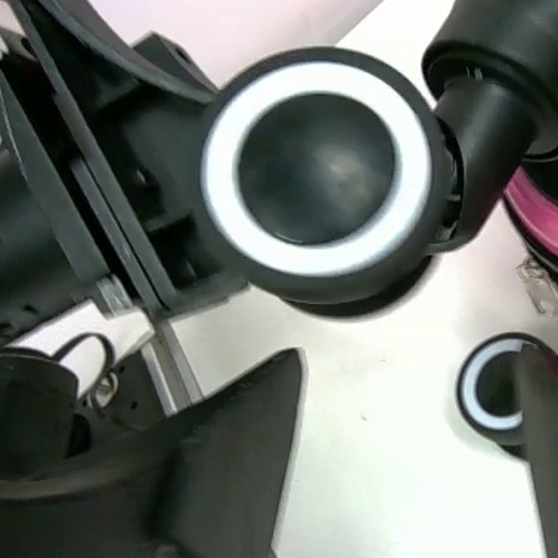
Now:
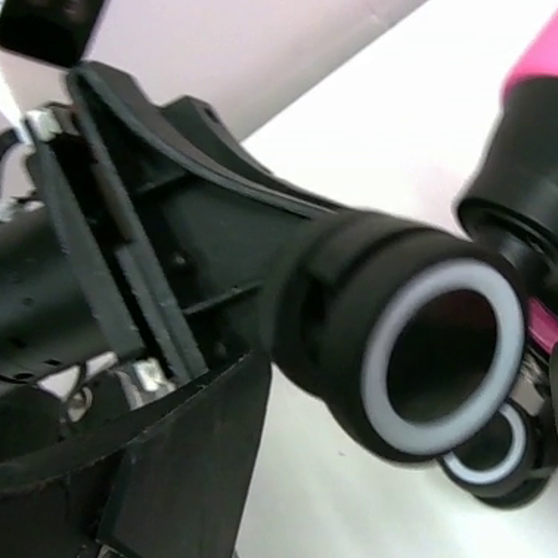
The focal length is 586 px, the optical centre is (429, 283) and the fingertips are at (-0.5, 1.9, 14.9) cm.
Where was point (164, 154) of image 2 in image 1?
[112, 61]
